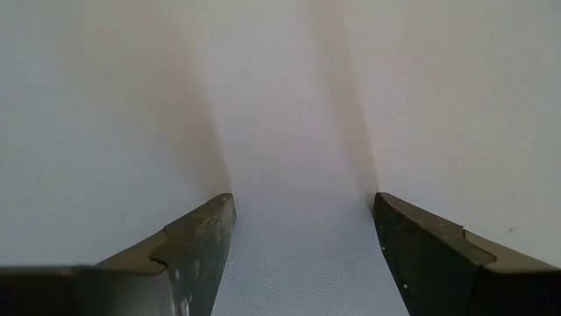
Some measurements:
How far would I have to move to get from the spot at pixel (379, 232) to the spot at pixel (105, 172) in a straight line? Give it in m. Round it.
That's roughly 0.11 m.
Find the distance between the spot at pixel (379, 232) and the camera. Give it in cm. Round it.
11 cm.
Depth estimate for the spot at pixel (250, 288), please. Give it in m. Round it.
Somewhere near 0.11 m.
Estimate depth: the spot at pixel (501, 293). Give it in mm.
About 55 mm from the camera.
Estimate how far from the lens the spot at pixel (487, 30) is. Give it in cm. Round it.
About 12 cm.
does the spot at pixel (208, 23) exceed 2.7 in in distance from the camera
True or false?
True.
